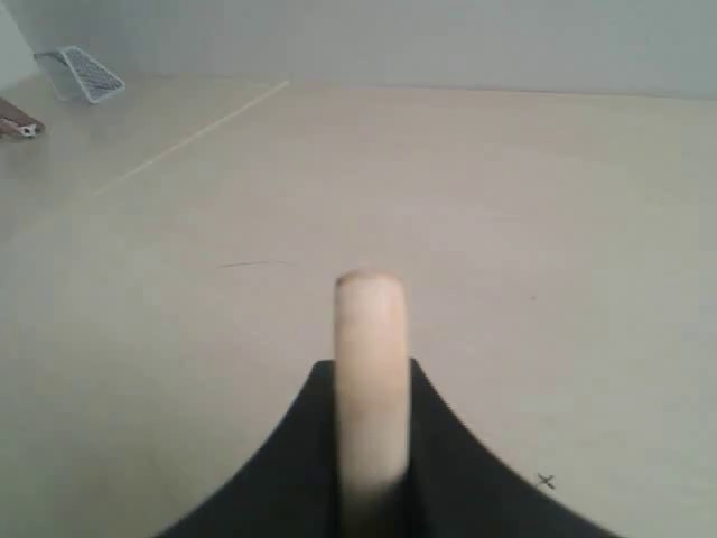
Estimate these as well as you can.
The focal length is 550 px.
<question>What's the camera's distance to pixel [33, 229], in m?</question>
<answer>Around 0.718 meters.</answer>
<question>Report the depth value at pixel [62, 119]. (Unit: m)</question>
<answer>Around 1.187 meters.</answer>
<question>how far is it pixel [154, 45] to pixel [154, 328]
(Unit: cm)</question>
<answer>Around 94.6 centimeters.</answer>
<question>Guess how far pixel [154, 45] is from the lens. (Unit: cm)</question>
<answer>Around 120.7 centimeters.</answer>
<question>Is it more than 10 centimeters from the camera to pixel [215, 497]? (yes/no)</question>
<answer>No.</answer>
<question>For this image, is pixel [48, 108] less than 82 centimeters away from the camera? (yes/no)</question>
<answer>No.</answer>
